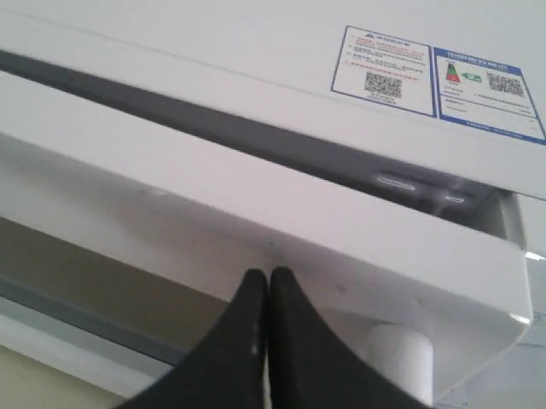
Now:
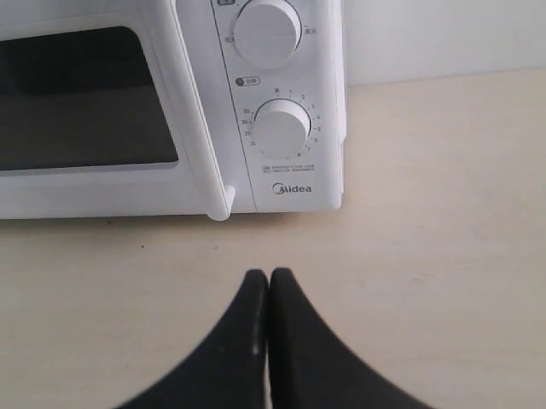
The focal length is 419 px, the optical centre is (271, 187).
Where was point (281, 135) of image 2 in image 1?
out of view
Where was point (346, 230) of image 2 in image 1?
out of view
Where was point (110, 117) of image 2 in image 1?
[186, 327]
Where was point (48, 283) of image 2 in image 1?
out of view
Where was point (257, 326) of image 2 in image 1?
on the gripper
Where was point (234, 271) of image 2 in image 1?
out of view
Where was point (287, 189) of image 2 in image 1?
out of view
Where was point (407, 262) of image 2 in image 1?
out of view
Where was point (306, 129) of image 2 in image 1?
out of view
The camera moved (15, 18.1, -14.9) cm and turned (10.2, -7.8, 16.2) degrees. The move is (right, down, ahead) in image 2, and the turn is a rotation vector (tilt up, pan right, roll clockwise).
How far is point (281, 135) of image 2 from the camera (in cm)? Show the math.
Same point in image 1: out of view, so can't triangulate
Depth ≈ 32.8 cm
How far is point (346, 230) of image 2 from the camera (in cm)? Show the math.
Same point in image 1: out of view, so can't triangulate
Depth ≈ 37.9 cm
